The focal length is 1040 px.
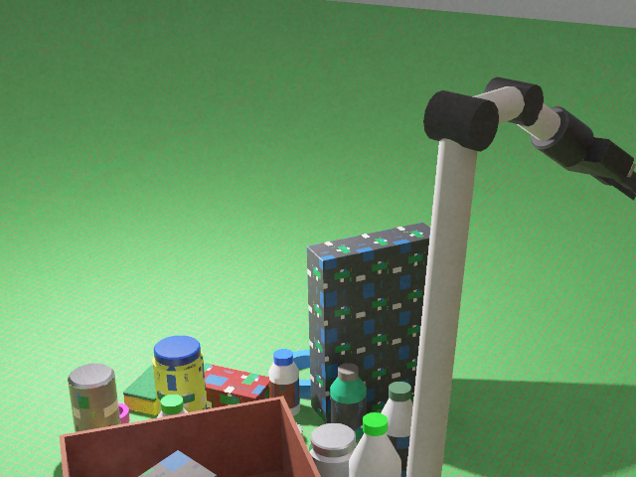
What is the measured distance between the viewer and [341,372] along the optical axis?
1.503 meters

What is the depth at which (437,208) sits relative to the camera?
1.070m

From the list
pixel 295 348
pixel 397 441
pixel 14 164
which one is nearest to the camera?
pixel 397 441

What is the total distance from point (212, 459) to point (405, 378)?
1.118 feet

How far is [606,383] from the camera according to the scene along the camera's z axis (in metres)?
1.657

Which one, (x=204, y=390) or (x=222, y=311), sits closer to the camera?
(x=204, y=390)

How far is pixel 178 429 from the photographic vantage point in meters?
1.394

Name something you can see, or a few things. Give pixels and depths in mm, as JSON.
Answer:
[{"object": "box", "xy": [367, 311], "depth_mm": 1521}, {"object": "jar", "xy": [180, 372], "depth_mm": 1479}, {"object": "bottle", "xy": [285, 380], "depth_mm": 1562}, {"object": "can", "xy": [93, 397], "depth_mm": 1465}]

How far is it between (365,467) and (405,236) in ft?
1.355

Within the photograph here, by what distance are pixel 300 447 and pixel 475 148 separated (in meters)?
0.496

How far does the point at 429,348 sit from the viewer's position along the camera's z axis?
1.117 metres

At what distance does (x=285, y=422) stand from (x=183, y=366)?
180mm

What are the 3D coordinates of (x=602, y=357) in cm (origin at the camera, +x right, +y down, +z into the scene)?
(47.5, 19.8, 172.9)

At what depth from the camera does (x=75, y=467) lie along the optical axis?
1.373 m

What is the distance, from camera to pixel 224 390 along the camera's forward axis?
158.5cm

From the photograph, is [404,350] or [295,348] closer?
[404,350]

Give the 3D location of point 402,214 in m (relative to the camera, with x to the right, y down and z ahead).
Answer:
(0.188, -0.054, 2.302)

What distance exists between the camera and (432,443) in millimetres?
1152
